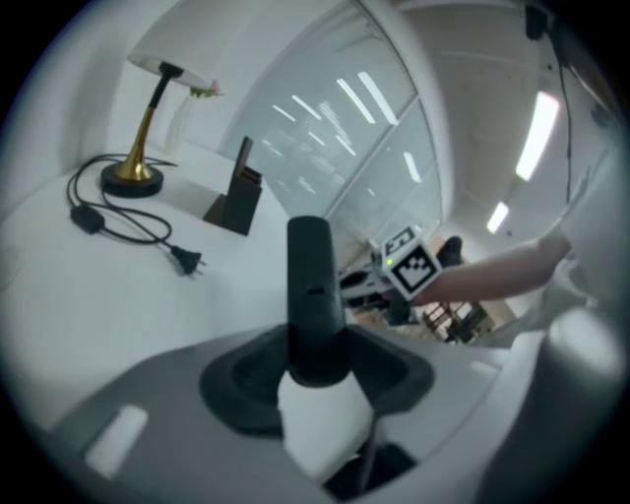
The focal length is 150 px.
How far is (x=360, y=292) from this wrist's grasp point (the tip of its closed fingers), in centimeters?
12.6

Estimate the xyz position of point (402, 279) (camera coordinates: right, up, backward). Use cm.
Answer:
(11.5, -3.7, -18.2)

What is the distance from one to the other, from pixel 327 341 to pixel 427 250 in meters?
0.172

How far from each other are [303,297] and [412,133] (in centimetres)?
202.6

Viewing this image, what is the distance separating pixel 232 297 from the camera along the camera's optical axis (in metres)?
0.165

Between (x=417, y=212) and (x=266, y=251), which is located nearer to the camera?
(x=266, y=251)

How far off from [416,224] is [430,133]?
165.3 cm

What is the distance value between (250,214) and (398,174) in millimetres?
1894

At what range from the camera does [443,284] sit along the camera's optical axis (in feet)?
0.583

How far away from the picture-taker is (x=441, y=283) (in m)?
0.180

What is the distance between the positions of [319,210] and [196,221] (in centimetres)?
131.8

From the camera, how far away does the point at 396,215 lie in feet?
6.734

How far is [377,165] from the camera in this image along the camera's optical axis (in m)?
1.346

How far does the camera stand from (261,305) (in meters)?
0.183

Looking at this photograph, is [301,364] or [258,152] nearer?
[301,364]

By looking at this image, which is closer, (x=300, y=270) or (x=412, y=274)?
(x=300, y=270)

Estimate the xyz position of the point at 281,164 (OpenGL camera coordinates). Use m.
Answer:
(-0.271, 0.660, -1.015)

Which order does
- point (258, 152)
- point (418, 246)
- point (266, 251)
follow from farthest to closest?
point (258, 152) → point (266, 251) → point (418, 246)

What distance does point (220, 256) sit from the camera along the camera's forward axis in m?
0.200

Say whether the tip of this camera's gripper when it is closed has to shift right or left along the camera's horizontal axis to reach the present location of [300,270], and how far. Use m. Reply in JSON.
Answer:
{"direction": "left", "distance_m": 0.020}

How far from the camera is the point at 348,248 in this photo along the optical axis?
7.010ft

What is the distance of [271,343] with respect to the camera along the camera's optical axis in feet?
0.229

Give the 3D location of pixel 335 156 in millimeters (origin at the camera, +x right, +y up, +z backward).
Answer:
(157, 818, -1132)

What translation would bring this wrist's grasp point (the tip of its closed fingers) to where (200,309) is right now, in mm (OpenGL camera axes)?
(-131, -8, -17)

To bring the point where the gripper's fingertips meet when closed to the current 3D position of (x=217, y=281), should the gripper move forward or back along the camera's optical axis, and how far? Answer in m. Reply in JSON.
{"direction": "forward", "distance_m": 0.057}

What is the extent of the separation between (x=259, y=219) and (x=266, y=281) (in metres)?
0.217

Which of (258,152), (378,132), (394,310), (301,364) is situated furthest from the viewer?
(378,132)
